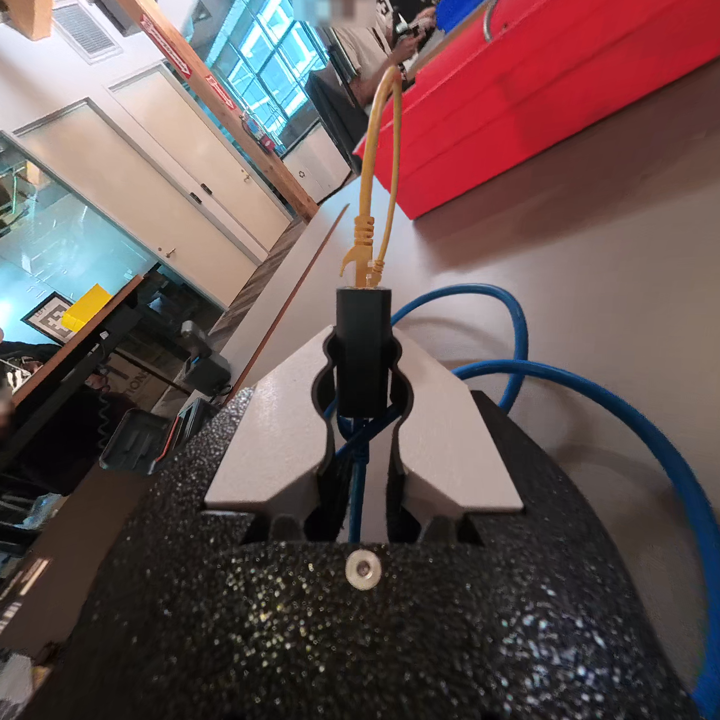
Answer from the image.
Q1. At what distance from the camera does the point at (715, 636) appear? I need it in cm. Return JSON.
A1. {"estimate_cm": 8.2}

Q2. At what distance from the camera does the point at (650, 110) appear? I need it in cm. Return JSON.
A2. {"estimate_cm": 23.1}

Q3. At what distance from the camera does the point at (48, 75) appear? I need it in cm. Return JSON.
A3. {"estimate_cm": 301.5}

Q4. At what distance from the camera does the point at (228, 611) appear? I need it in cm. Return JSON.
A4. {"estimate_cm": 4.5}

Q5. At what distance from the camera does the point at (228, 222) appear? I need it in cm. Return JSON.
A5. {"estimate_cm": 425.1}

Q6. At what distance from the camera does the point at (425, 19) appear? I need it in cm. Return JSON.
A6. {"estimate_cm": 144.3}

